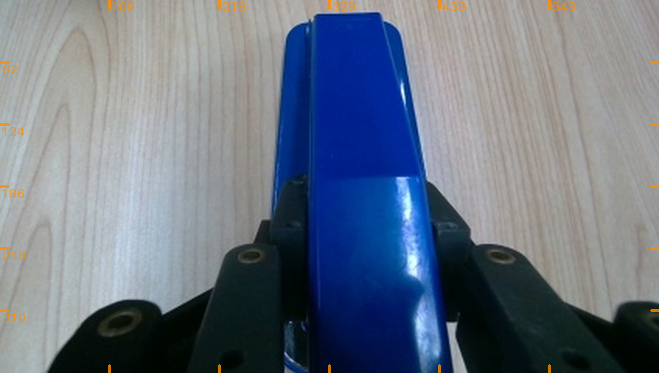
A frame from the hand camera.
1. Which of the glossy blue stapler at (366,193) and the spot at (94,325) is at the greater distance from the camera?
glossy blue stapler at (366,193)
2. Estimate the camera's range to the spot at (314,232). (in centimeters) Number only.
7.4
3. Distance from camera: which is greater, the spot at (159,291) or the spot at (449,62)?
spot at (449,62)
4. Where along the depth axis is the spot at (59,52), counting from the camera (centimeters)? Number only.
15.0
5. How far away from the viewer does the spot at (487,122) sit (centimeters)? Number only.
13.9
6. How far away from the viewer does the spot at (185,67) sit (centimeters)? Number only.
14.7
